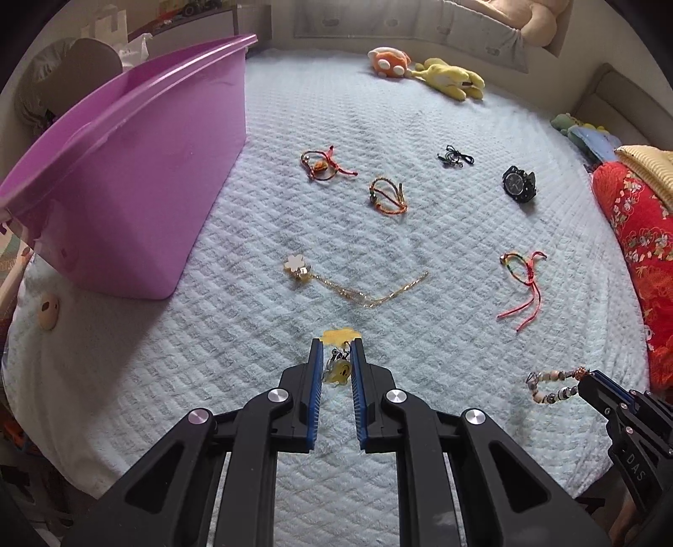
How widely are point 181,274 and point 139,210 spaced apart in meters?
0.104

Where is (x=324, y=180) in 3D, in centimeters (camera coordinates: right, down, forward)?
(-1.6, -13.0, 31.4)

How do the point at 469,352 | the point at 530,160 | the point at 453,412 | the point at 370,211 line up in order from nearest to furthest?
the point at 453,412 → the point at 469,352 → the point at 370,211 → the point at 530,160

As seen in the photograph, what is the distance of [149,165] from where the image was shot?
138mm

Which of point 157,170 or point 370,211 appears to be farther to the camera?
point 370,211

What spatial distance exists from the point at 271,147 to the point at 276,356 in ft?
1.024

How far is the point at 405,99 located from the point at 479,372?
0.618m

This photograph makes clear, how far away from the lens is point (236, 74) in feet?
0.737

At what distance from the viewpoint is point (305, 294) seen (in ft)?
0.771

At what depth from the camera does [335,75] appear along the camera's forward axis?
57.7 cm

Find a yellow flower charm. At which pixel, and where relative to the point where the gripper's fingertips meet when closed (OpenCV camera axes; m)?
(339, 335), offset (0.002, -0.008, -0.002)

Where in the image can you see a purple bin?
(125, 176)

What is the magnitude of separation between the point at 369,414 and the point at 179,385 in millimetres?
189

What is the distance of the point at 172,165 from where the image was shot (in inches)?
6.68

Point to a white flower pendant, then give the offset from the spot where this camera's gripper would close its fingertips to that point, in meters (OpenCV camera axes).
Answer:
(297, 264), offset (-0.038, -0.052, 0.117)

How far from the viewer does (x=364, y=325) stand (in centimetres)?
22.2

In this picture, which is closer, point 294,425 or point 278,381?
point 294,425

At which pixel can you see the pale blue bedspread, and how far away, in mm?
(260, 336), 212 mm

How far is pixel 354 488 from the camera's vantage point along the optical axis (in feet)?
0.506

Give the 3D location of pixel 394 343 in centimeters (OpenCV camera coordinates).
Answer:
(5.1, 5.4, 21.7)

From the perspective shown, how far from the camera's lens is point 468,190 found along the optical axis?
334 millimetres
